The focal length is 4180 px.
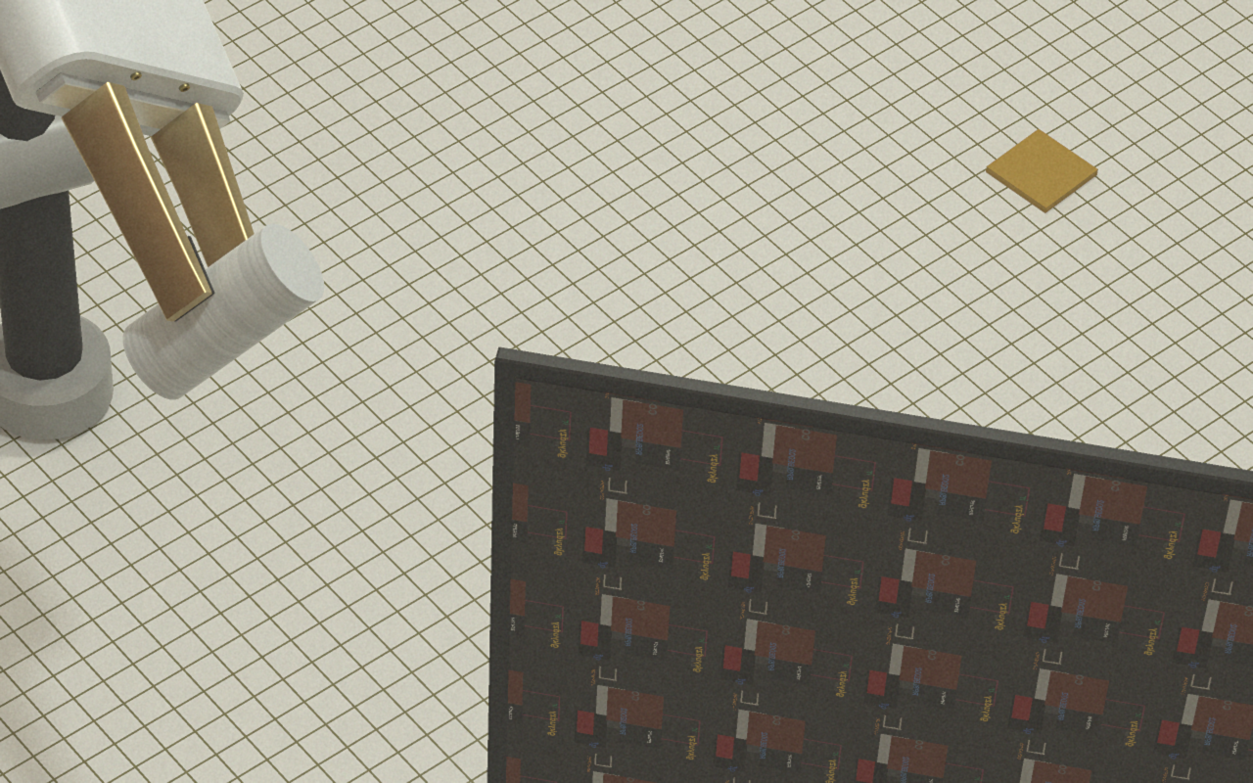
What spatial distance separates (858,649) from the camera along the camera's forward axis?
1.803m

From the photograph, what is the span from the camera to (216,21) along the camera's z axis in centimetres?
245.1

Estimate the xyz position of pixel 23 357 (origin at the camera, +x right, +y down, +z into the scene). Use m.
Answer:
(-0.318, -0.018, 2.200)

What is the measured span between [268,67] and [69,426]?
1.002 ft

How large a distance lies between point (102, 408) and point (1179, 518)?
2.406 feet

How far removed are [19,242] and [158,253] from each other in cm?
38.7

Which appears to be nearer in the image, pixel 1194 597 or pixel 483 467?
pixel 1194 597

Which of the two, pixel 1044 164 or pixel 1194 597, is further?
pixel 1044 164

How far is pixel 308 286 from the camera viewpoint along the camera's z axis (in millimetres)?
1762

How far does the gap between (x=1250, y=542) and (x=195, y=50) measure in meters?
0.509

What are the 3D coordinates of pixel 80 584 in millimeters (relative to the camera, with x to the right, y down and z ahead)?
(-282, 100, 2163)

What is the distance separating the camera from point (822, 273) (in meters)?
2.331

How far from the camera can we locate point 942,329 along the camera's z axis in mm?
2306

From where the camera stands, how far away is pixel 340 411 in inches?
88.57

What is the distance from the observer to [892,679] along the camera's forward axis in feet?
5.952

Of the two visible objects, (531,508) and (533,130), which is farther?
(533,130)

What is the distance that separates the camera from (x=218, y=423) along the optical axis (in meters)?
2.241

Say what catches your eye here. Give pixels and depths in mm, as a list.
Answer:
- tile (1042, 170): 2385 mm
